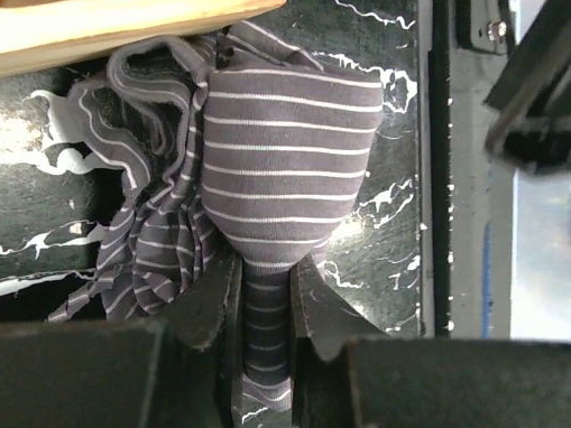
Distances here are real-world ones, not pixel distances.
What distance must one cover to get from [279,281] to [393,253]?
0.486 ft

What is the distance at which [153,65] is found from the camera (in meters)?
0.111

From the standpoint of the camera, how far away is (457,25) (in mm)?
286

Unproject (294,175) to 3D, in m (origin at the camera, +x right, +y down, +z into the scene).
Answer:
(0.002, -0.010, 0.112)

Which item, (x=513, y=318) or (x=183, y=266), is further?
(x=513, y=318)

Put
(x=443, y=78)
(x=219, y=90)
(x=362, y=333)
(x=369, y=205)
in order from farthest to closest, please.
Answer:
(x=443, y=78)
(x=369, y=205)
(x=219, y=90)
(x=362, y=333)

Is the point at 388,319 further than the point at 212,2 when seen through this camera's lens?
Yes

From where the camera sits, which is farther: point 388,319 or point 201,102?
point 388,319

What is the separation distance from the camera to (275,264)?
0.118 metres

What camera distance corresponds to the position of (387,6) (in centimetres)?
22.9

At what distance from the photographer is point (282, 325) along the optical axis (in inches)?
4.75

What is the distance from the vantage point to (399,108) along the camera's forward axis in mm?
245

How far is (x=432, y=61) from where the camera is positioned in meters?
0.289

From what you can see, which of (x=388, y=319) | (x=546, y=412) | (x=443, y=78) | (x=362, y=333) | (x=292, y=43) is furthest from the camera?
(x=443, y=78)

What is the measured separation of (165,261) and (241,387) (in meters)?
0.045

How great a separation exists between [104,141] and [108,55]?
2.4 centimetres

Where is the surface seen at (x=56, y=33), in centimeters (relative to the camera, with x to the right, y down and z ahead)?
(-3.9, -3.1, 7.1)

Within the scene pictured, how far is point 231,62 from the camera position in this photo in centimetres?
11.9

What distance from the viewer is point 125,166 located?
11.7cm

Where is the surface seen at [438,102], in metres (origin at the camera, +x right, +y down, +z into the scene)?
(0.102, -0.075, 0.291)

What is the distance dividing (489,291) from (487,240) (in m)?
0.045

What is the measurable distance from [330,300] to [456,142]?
23.8cm

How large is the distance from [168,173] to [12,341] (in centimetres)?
8.6
